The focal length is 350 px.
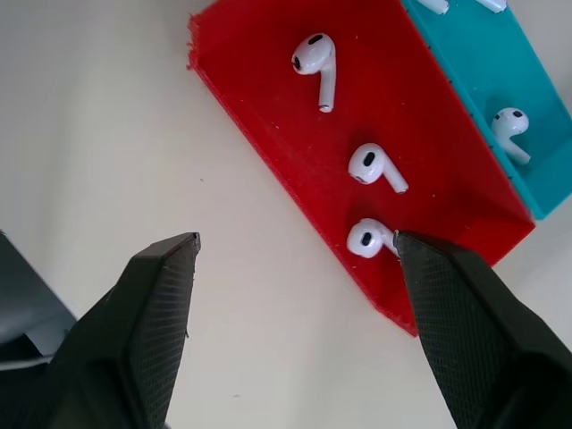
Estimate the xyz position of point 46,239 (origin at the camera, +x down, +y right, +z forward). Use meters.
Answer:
(0.011, -0.103, 0.156)

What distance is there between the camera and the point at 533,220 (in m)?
0.16

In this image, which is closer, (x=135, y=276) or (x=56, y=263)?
(x=135, y=276)

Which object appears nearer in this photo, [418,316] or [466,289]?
[466,289]

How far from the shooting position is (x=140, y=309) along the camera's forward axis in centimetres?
6.4

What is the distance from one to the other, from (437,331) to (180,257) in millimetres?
62

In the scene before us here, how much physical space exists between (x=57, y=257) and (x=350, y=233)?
13.3 cm

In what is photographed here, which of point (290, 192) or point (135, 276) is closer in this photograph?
point (135, 276)

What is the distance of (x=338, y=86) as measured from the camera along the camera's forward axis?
0.17 metres

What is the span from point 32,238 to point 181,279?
4.28 inches

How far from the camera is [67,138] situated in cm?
15.5

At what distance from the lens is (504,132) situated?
0.18 m

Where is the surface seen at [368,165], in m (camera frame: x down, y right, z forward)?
(-0.022, 0.040, 0.159)

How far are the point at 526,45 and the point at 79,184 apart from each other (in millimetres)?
237

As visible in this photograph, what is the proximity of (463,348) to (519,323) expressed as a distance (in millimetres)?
12

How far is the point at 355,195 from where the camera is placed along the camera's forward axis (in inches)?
6.77

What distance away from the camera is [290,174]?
165mm

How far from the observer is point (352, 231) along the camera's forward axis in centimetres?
16.6

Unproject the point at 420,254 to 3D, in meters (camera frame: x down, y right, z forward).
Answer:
(0.010, 0.035, 0.089)

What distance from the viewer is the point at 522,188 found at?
156 millimetres

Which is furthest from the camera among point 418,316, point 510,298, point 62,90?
point 62,90

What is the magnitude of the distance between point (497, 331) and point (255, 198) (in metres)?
0.12

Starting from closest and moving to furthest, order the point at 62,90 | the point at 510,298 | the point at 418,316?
the point at 510,298 < the point at 418,316 < the point at 62,90
